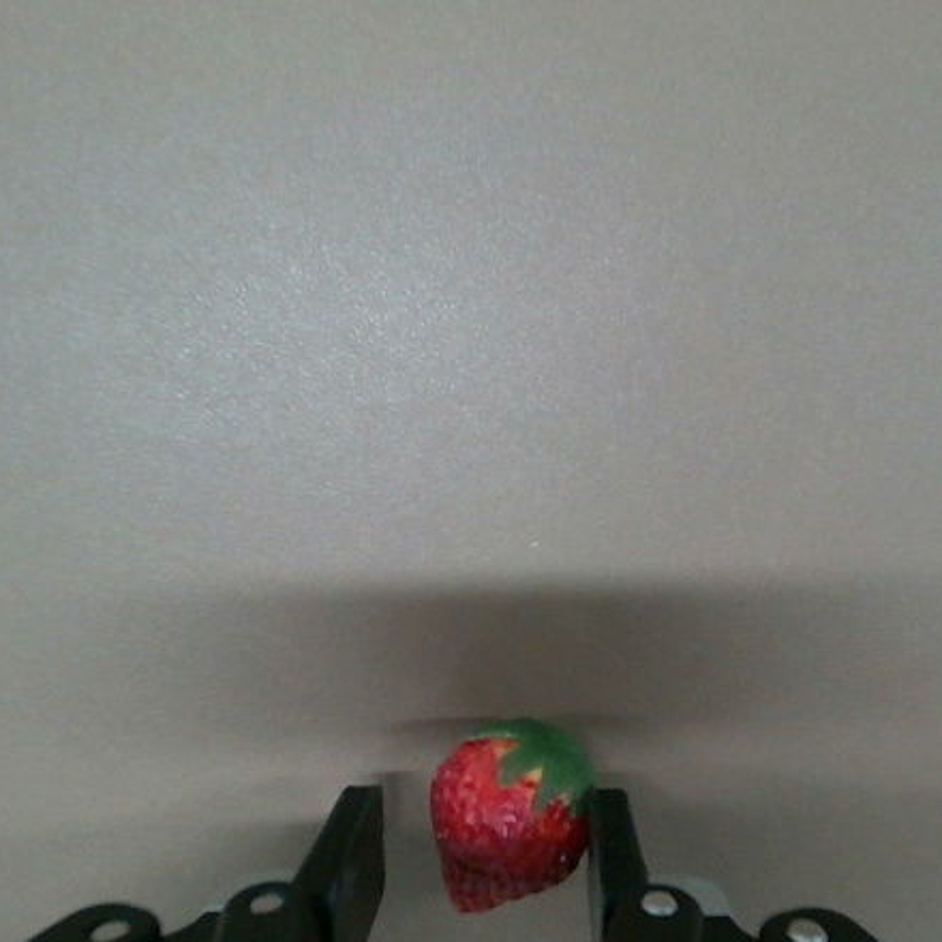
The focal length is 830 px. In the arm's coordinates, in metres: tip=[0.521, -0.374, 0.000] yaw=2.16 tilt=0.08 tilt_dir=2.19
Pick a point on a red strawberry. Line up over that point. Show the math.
Red strawberry: pixel (512, 791)
Spot straight below the gripper: (479, 836)
Gap right in the image ~ 0.006 m
Gap up in the image ~ 0.018 m
Image right, in the arm's axes = (cos(yaw), sin(yaw)) = (cos(2.16), sin(2.16)) = (-0.556, 0.831)
Image up, in the arm's axes = (-sin(yaw), cos(yaw)) = (-0.831, -0.556)
Move = gap right * image right + gap up * image up = 0.006 * (-0.556, 0.831) + 0.018 * (-0.831, -0.556) = (-0.018, -0.005) m
Goal = tip + move = (0.521, -0.374) + (-0.018, -0.005) = (0.503, -0.379) m
Length of the move = sqrt((-0.018)**2 + (-0.005)**2) = 0.019 m
Lined up before moving (within 0.02 m)? 0.019 < 0.02, so yes
